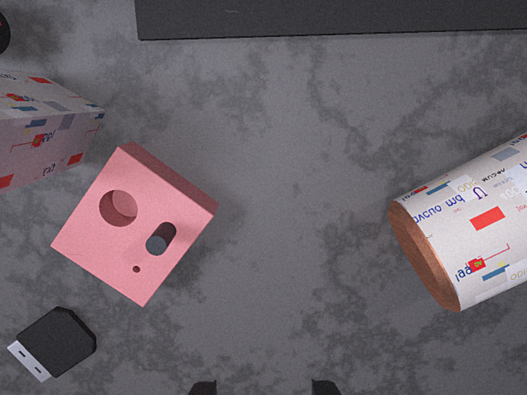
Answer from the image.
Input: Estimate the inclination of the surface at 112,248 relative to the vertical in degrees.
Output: About 90 degrees
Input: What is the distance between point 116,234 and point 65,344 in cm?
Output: About 9.7 centimeters
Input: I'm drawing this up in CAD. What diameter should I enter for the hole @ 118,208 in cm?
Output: About 2.1 centimeters
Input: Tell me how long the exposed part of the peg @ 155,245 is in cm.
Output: About 2.3 centimeters
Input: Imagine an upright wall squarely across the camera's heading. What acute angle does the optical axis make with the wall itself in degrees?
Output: About 14 degrees
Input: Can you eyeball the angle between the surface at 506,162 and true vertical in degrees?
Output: About 21 degrees
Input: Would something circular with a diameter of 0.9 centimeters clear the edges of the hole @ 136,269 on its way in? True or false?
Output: False
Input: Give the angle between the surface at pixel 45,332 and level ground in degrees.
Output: About 0 degrees
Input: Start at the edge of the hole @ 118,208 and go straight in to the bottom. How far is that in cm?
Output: About 1.9 centimeters
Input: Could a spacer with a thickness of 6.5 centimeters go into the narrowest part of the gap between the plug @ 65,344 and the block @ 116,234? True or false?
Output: False
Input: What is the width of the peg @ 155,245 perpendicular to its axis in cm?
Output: About 1.0 centimeters
